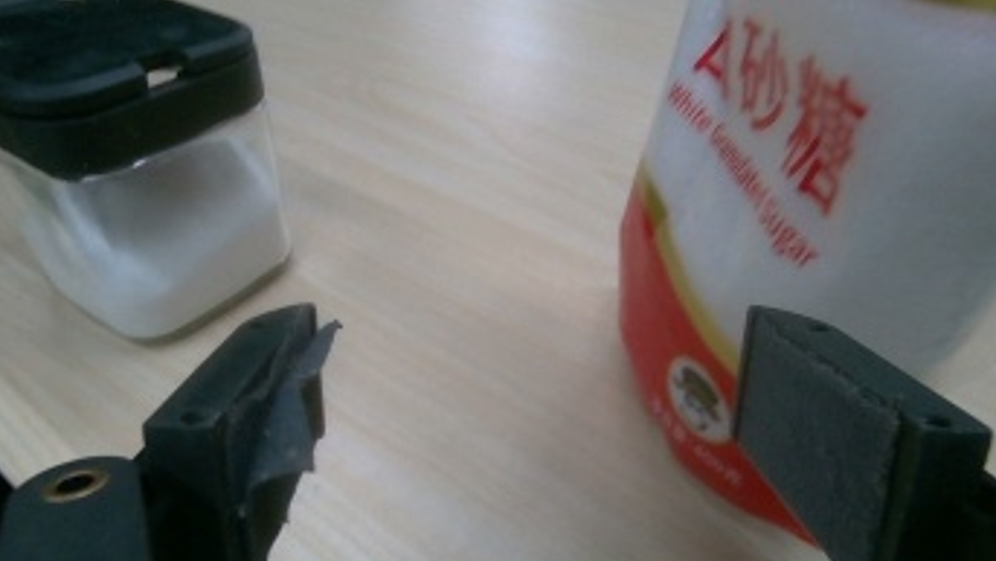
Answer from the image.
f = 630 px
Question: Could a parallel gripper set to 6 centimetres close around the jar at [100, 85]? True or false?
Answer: False.

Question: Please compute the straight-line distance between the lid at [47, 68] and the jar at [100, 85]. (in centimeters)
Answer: 1.8 centimetres.

